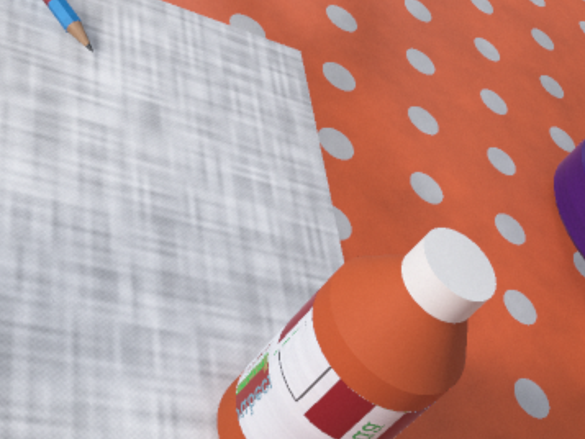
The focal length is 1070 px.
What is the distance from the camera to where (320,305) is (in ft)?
1.22

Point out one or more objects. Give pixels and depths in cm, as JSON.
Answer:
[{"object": "bottle", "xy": [354, 367], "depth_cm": 35.8}]

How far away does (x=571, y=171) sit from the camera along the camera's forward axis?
25.33 inches

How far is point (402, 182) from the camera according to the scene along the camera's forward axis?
22.78 inches

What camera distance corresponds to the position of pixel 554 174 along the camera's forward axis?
66.4 centimetres

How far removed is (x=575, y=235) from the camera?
0.63 metres

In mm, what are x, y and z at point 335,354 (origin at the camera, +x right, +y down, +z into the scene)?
(14, 45, 362)

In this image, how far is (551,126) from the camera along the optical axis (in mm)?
711

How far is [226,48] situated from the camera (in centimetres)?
56.9

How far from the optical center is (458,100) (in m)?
0.67
